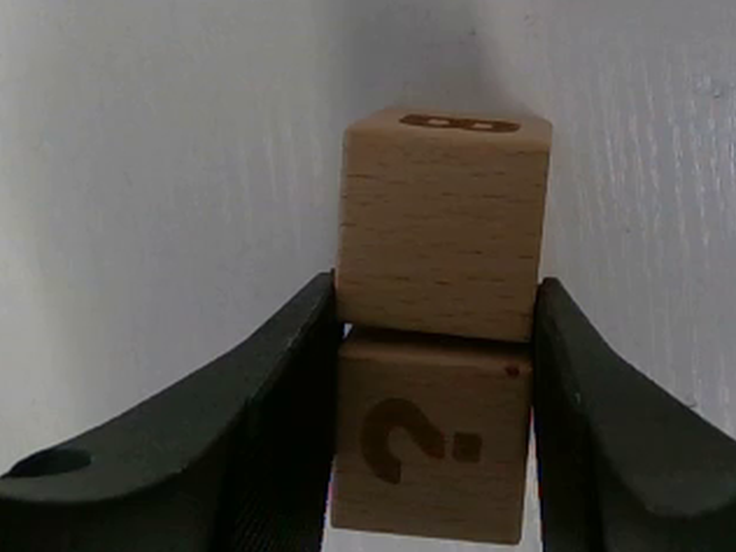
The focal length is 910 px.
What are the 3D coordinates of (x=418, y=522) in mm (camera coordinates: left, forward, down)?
(-8, 140, 36)

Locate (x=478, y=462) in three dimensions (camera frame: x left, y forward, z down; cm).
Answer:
(-1.7, 13.6, 2.7)

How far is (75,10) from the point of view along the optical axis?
0.164 meters

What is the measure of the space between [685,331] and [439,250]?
0.053 metres

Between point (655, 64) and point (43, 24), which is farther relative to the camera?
point (43, 24)

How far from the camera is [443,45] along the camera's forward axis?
15.2 cm

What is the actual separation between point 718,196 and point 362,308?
0.210ft

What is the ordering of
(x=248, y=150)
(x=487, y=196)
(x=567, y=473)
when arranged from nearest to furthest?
1. (x=567, y=473)
2. (x=487, y=196)
3. (x=248, y=150)

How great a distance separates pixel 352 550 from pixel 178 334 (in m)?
0.053

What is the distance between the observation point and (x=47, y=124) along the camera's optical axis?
0.171 meters

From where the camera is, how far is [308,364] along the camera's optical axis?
11.9cm

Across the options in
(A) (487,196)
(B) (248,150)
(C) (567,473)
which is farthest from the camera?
(B) (248,150)

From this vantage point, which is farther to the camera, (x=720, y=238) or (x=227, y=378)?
(x=720, y=238)

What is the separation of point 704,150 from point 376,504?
0.257 ft

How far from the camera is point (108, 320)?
0.179 meters

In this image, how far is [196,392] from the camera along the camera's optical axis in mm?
100

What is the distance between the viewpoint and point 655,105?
5.82 inches

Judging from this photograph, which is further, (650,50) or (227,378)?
(650,50)

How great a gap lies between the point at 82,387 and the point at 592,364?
113 mm

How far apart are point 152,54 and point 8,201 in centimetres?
4.0

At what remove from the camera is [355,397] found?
137 millimetres

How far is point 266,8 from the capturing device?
157mm

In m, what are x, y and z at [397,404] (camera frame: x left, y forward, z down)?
(-0.005, 0.136, 0.018)
